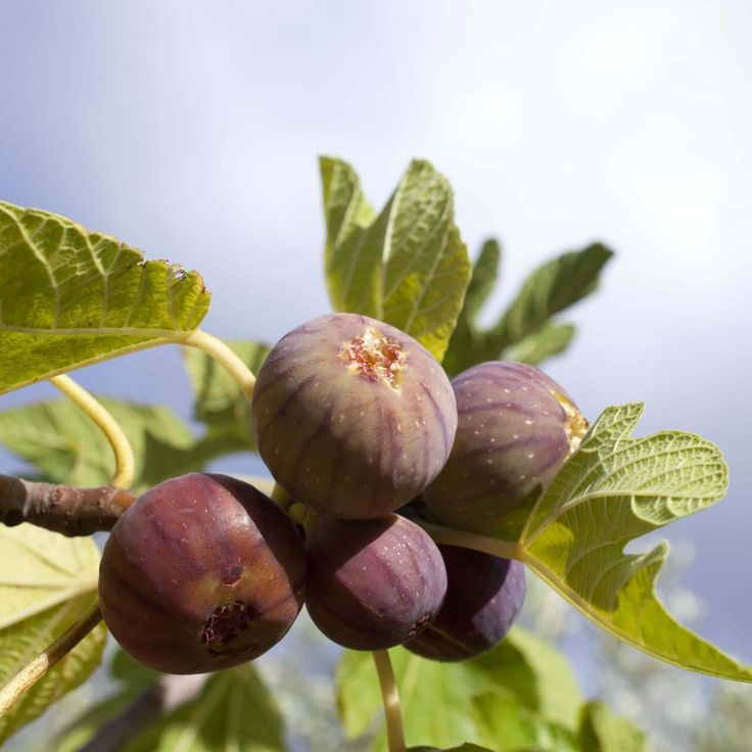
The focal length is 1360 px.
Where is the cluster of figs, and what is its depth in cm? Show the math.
Pixel: (353, 502)
Endpoints: (107, 624), (569, 400)
Size in the image = √((569 - 107)² + (624 - 400)²) = 513 px
Actual size ≈ 11.6 cm
Distance = focal length · actual size / size in the image = 1360 · 11.6 / 513 = 30.8 cm
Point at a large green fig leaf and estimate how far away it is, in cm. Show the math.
Pixel: (619, 516)
Endpoints: (609, 408), (646, 651)
Size in the image = √((646 - 609)² + (651 - 408)²) = 246 px
Actual size ≈ 6.0 cm
Distance = focal length · actual size / size in the image = 1360 · 6.0 / 246 = 33.2 cm
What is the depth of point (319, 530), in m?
0.32
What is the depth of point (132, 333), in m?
0.34
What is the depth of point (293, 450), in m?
0.30
